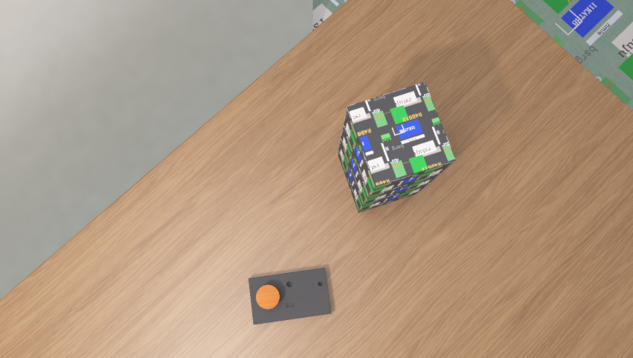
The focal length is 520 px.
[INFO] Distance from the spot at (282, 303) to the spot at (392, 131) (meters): 0.268 m
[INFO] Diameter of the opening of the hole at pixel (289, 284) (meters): 0.007 m
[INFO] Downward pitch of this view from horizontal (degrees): 78°
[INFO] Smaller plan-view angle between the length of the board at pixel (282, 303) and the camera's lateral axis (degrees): 8°
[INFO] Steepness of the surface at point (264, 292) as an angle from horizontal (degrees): 0°
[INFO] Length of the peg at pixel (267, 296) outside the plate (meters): 0.019 m
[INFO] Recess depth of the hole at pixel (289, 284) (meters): 0.007 m
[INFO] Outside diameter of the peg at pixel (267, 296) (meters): 0.028 m
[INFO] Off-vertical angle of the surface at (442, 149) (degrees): 90°
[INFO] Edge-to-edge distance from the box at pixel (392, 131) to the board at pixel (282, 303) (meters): 0.084 m
